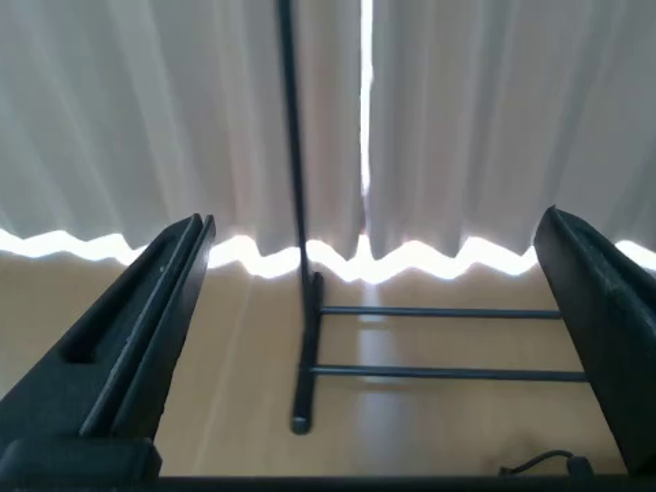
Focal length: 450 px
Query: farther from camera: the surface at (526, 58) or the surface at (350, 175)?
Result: Of the surface at (526, 58) and the surface at (350, 175), the one with the larger depth is the surface at (350, 175).
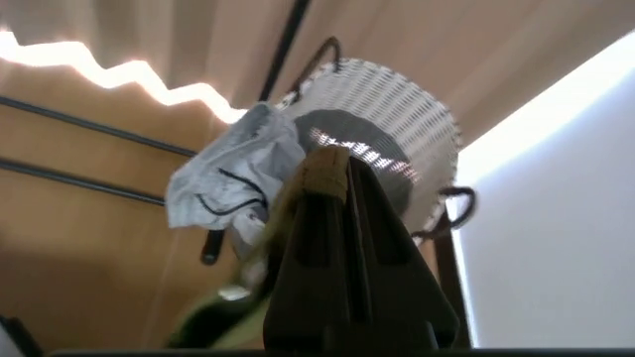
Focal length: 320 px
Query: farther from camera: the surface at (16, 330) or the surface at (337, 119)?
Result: Of the surface at (16, 330) and the surface at (337, 119), the one with the larger depth is the surface at (337, 119).
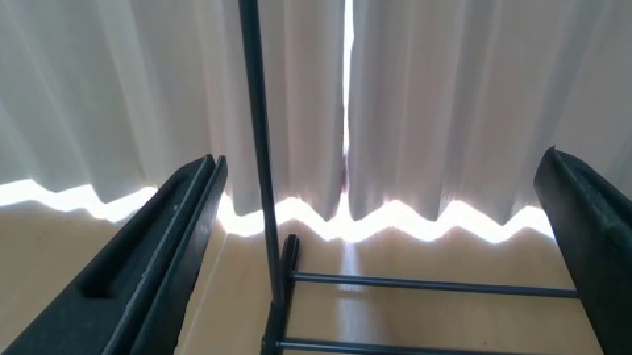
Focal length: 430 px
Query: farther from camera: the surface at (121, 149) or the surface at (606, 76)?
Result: Of the surface at (121, 149) and the surface at (606, 76), the one with the larger depth is the surface at (121, 149).
